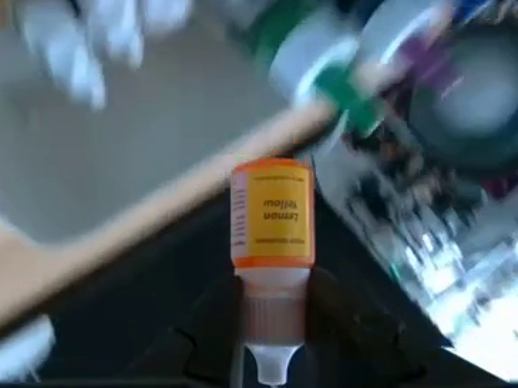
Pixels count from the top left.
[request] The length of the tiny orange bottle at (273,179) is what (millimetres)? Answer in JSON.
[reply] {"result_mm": 48}
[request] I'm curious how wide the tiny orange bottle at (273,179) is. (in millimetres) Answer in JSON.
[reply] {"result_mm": 15}
